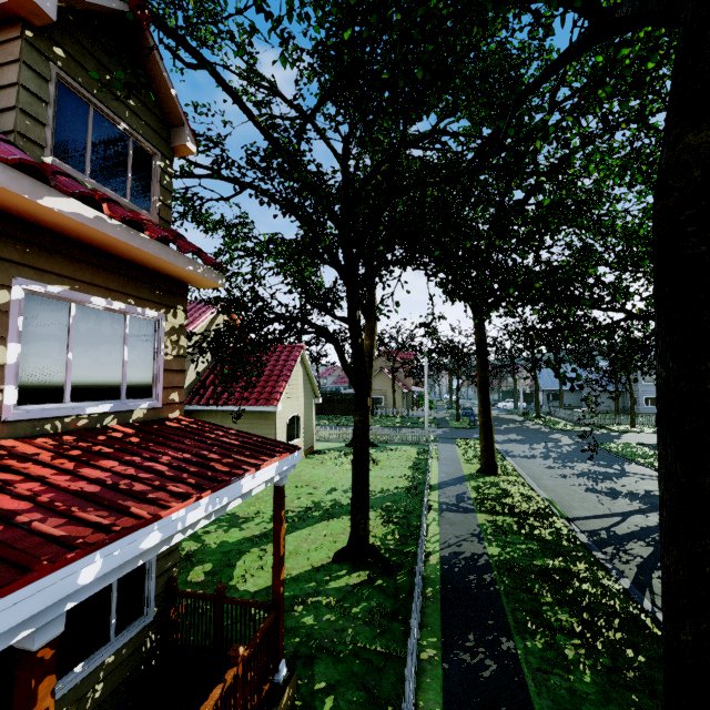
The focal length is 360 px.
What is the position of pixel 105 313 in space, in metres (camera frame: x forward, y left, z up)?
(4.50, 3.16, 0.53)

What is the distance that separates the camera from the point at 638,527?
1140cm

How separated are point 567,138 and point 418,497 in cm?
1287

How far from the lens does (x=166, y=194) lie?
5492mm

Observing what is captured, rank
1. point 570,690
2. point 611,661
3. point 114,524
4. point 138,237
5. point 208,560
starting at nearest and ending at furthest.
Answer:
point 114,524 → point 138,237 → point 570,690 → point 611,661 → point 208,560

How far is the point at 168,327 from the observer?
18.0ft

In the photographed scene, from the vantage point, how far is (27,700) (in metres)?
1.93

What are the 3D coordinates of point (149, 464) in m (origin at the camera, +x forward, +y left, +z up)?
(3.52, 2.04, -1.08)

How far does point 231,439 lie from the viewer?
4.97m

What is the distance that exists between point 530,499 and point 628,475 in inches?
306

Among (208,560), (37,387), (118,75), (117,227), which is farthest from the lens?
(208,560)

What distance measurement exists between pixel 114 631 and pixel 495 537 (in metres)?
9.51

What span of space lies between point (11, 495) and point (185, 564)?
25.4 ft

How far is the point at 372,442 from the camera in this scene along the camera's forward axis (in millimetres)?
25000

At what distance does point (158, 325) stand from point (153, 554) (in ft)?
11.8

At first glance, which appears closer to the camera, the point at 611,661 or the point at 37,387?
the point at 37,387

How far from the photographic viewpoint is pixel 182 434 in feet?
15.4

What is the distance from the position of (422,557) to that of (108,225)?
8.61 meters

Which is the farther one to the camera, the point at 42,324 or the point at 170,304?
the point at 170,304

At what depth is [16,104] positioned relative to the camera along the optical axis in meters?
3.54

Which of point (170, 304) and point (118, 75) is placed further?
point (170, 304)

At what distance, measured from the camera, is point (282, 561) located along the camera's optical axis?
5.02m

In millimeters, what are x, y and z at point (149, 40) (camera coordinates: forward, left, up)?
(4848, 2810, 4295)
